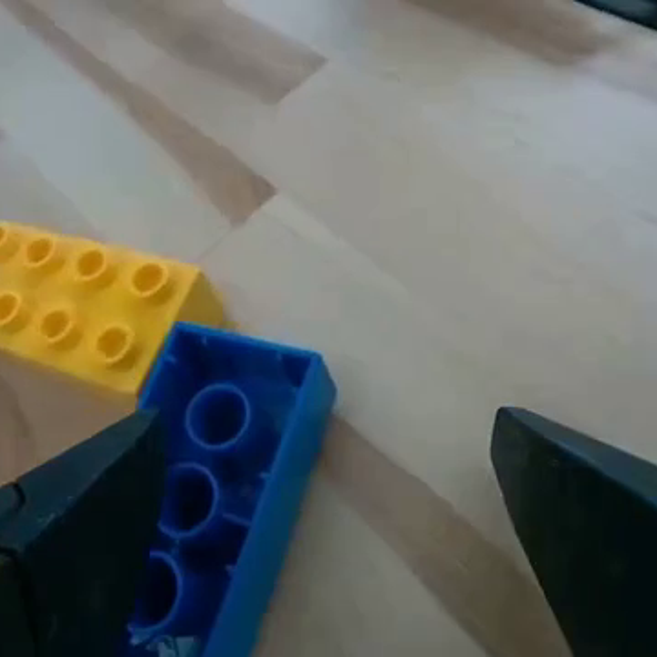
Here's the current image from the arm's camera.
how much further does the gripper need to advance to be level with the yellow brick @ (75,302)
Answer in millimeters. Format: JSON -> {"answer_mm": 31}
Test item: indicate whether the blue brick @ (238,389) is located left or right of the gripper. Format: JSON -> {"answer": "left"}
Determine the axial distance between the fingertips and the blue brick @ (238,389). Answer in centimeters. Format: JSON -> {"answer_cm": 0.6}
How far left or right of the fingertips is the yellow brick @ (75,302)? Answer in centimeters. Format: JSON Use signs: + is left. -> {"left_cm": 5.7}
